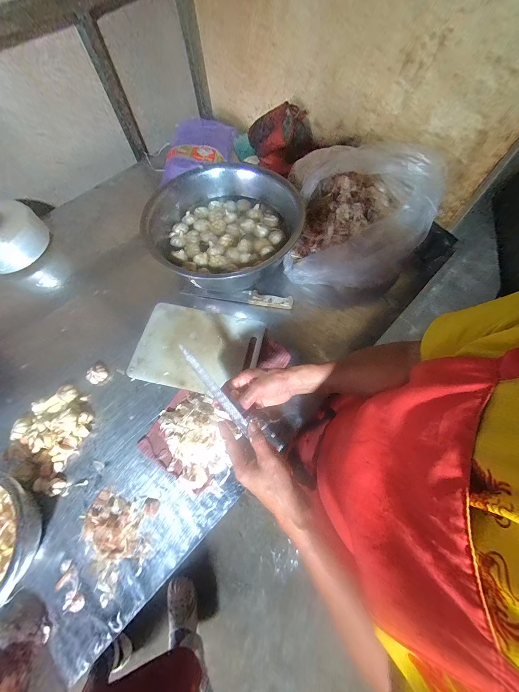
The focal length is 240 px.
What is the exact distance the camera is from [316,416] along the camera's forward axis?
0.581 m

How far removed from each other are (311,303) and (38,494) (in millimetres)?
855

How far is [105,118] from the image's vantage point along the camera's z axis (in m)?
0.925

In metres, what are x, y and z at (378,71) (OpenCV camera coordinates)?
(0.325, -0.754, 0.656)

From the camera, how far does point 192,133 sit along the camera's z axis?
42.03 inches

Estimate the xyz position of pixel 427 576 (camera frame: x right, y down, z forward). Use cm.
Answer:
(13.0, 17.9, 18.6)

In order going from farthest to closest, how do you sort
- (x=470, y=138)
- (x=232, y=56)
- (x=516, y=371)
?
1. (x=232, y=56)
2. (x=470, y=138)
3. (x=516, y=371)

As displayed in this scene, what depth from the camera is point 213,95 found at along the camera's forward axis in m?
1.040

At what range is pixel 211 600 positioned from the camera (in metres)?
1.043

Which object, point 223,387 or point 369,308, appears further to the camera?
point 369,308

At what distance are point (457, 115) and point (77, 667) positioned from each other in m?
1.467

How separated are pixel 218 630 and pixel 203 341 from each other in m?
1.247

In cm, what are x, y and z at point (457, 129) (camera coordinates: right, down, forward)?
(52.9, -58.0, 64.1)

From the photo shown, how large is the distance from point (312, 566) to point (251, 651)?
1.169m

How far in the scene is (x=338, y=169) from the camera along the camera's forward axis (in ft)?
2.191

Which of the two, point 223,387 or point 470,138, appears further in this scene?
point 470,138

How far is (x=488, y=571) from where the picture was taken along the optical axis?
158mm

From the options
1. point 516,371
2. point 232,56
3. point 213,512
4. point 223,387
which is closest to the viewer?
point 516,371

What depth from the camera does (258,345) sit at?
26.34 inches

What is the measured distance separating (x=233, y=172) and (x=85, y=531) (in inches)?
40.05

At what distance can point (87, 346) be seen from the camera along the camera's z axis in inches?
27.86

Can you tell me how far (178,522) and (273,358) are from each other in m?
0.442

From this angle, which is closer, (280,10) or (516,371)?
(516,371)
